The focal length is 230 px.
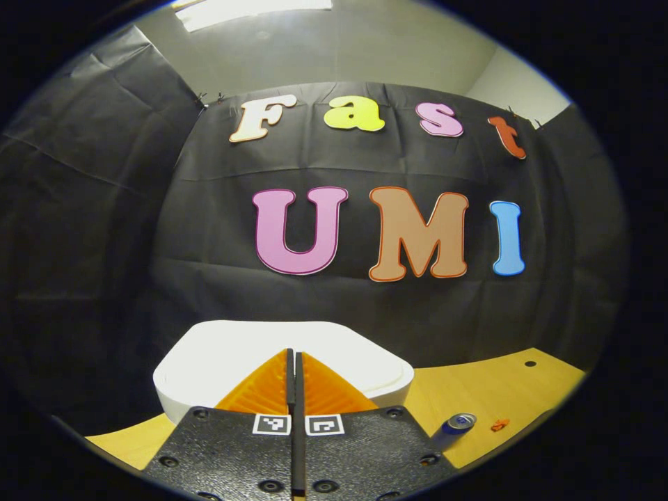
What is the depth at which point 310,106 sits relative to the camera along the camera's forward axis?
2.323ft

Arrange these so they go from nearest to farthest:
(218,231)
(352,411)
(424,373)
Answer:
(352,411)
(424,373)
(218,231)

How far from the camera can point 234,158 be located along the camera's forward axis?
0.69 m

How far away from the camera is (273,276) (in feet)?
2.10

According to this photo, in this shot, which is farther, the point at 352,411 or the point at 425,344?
the point at 425,344

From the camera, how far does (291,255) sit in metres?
0.64

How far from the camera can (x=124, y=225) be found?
44.3cm

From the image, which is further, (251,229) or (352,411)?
(251,229)

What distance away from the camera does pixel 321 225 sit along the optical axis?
0.63 m

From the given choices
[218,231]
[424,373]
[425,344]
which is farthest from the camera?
[218,231]

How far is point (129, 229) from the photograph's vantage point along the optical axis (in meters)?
0.47

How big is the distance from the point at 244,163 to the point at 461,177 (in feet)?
2.46

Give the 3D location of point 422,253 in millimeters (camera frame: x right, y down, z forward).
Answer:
(260, 10, 607)

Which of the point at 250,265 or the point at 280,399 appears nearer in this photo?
the point at 280,399

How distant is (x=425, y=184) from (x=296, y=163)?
421 mm

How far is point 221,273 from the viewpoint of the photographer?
64.6 cm

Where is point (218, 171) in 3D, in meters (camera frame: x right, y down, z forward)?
(-0.414, -0.339, 0.686)

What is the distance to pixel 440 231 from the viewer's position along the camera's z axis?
605 millimetres

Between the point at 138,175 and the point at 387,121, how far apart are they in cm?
90.5

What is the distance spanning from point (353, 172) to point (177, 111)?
81.4 cm

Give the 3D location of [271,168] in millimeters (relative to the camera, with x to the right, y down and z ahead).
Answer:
(-199, -313, 668)

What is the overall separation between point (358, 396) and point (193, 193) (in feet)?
2.84
